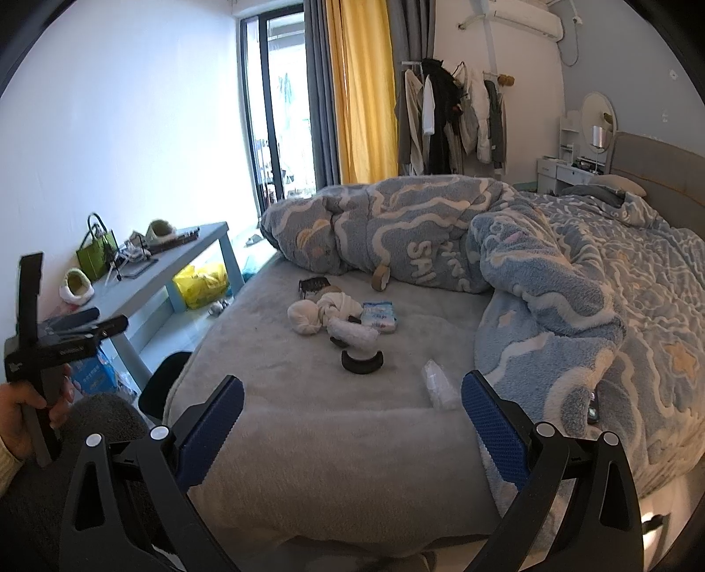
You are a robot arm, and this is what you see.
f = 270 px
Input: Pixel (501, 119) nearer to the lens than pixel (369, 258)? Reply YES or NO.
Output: NO.
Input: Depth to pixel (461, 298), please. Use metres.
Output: 0.47m.
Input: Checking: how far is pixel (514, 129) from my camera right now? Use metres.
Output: 1.69m.
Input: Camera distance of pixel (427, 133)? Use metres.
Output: 1.55m.
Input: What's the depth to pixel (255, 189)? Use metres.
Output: 2.38m.
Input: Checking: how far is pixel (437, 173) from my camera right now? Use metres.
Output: 1.76m.
